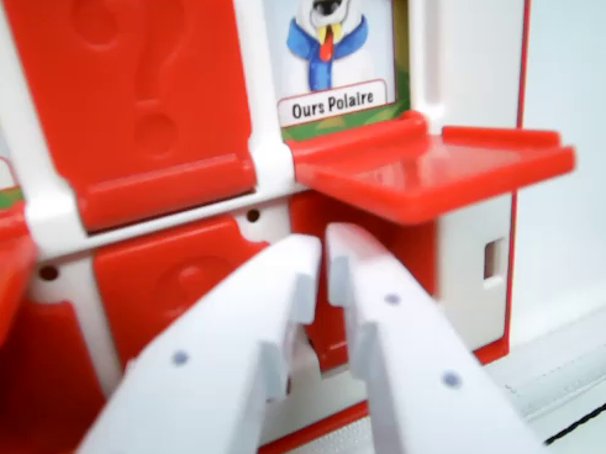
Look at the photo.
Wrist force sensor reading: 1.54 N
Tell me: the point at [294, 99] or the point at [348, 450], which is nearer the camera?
The point at [294, 99]
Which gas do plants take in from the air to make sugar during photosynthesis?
Carbon dioxide
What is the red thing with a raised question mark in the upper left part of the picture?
A closed plastic flap
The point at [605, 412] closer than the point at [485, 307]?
Nope
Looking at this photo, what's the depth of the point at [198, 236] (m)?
Around 0.067 m
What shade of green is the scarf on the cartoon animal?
It's not green; the scarf is blue.
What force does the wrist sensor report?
1.54 N
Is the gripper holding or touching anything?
It doesn't clearly hold anything; its fingertips are close together in front of the red flaps.
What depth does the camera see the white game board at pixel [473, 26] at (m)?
Around 0.071 m
